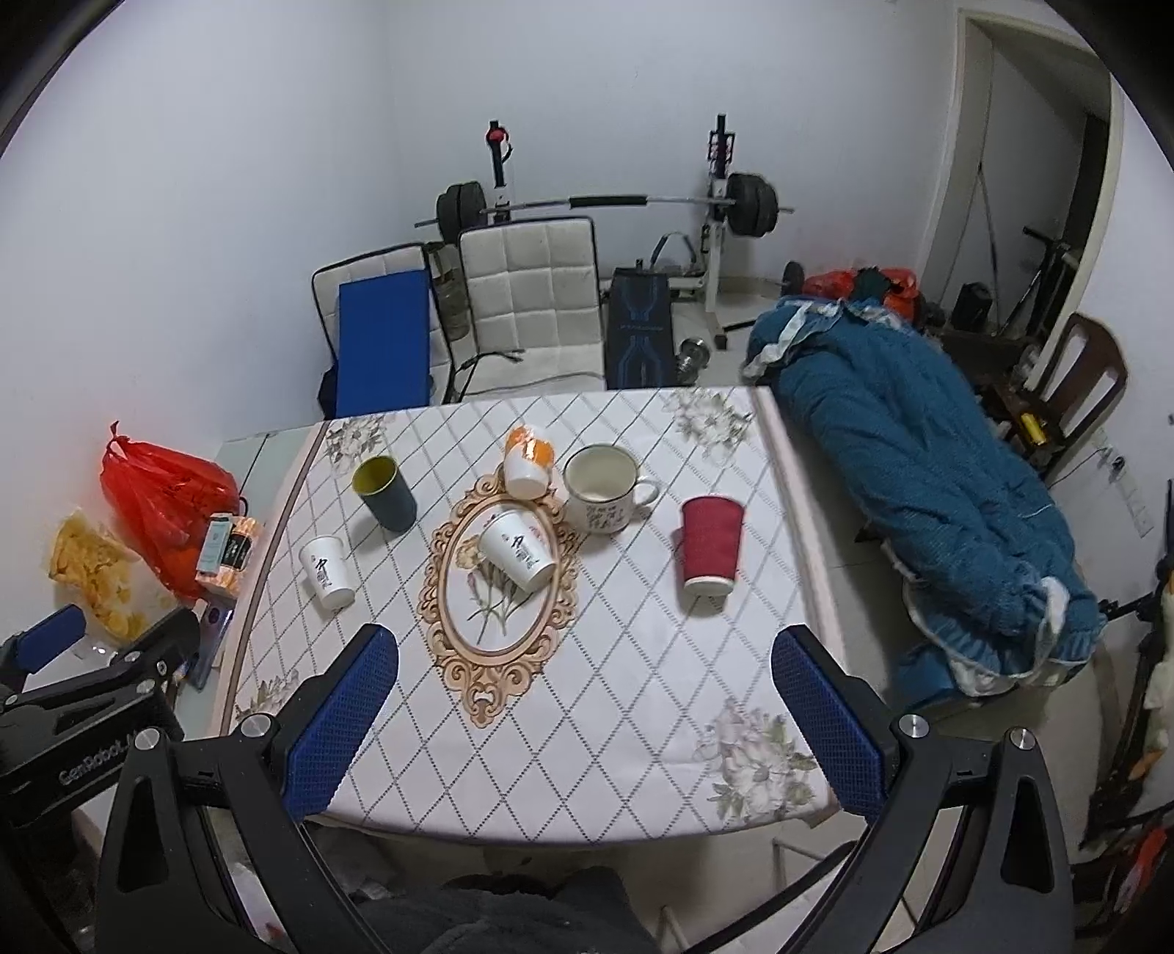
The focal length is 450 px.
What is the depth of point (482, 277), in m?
1.184
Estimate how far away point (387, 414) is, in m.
0.791
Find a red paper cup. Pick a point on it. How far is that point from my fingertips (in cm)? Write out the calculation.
Where the fingertips would meet: at (587, 622), depth ≈ 12.9 cm
Red paper cup: at (711, 521), depth ≈ 52.4 cm
Ahead = object depth - fingertip depth = 52.4 - 12.9 = 39.5 cm
Right of the fingertips ≈ 15.1 cm
Down from the fingertips ≈ -0.9 cm
Total distance = √(ahead² + right² + down²) = √(39.5² + 15.1² + (-0.9)²) = 42.3 cm
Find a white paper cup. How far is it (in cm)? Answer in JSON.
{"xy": [323, 558], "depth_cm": 54.2}
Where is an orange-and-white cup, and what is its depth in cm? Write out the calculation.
Pixel: (527, 448)
Edge pixels: (525, 499), (532, 426)
Span in the image = √((532 - 525)² + (499 - 426)²) = 73 px
Actual span ≈ 10.4 cm
Distance = focal length · actual span / span in the image = 450 · 10.4 / 73 = 64.1 cm
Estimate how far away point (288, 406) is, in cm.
107.7
